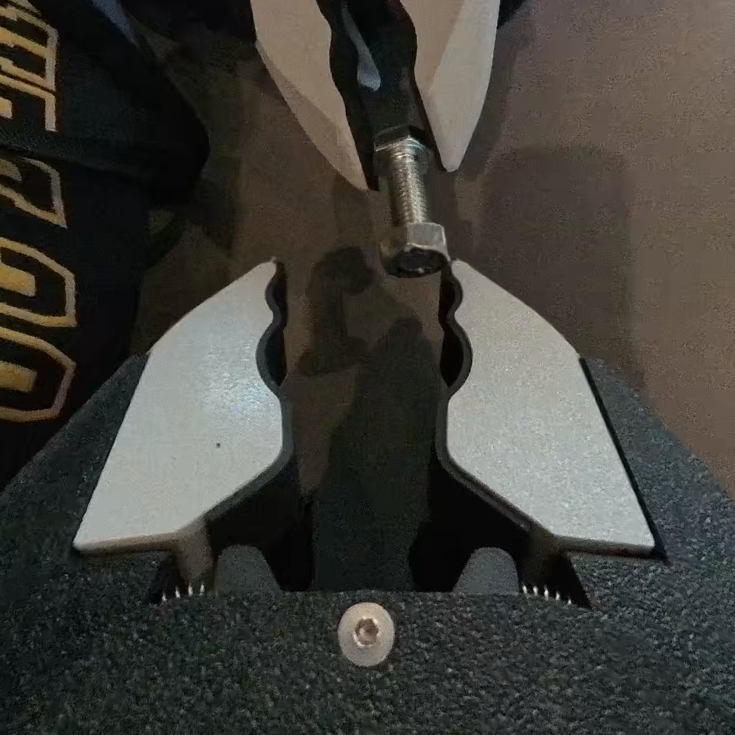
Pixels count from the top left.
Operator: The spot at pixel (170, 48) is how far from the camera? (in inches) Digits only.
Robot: 9.4
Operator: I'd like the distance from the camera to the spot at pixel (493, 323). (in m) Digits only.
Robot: 0.099
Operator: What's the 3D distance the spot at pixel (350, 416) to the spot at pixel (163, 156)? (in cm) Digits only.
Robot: 11.6
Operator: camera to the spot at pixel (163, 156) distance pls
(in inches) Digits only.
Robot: 6.5
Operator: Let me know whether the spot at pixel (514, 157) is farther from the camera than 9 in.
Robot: no
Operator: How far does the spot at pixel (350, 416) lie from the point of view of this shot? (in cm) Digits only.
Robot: 16.0
